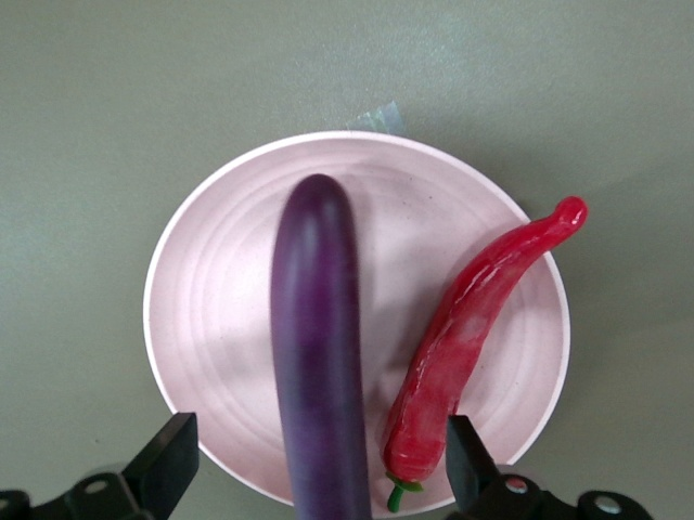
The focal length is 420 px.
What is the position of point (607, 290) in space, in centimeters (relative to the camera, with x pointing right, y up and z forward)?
(12.4, -1.3, 20.1)

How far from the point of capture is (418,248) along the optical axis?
19.8 cm

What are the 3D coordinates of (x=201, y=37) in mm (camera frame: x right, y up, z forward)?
(-67, 102, 186)

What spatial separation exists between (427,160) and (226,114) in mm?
97

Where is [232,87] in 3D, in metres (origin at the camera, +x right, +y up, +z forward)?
(-0.054, 0.081, 0.192)

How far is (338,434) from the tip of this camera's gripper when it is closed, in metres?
0.023

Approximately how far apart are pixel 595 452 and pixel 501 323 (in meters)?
0.098

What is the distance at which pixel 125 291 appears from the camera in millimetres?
229

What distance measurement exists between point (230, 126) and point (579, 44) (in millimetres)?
155

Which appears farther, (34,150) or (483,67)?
(34,150)

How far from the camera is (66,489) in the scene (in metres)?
0.277

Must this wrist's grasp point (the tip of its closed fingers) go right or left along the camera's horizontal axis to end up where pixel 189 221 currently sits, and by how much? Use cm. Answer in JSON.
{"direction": "left", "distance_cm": 6.2}

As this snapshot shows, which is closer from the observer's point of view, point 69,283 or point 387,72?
point 387,72

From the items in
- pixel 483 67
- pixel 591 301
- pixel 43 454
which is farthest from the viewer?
pixel 43 454

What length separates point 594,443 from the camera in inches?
8.87

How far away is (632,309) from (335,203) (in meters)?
0.153

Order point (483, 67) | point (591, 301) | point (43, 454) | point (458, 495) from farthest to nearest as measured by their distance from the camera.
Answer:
point (43, 454) > point (591, 301) > point (483, 67) > point (458, 495)

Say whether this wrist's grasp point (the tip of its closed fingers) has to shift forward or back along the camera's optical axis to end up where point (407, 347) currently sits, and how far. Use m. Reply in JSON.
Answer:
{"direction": "forward", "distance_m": 0.051}

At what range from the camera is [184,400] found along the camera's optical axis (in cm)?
21.7

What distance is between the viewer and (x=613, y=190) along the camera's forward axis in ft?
0.615

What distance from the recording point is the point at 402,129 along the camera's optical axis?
0.621 ft

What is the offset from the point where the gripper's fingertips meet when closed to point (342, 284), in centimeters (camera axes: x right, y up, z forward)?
(0.7, 5.4, 1.0)

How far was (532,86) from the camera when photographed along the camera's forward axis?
0.179m

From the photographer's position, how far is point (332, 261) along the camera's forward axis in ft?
0.559

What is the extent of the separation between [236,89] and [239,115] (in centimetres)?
1.1

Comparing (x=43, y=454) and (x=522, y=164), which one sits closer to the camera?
(x=522, y=164)

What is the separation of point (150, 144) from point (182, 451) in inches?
5.66
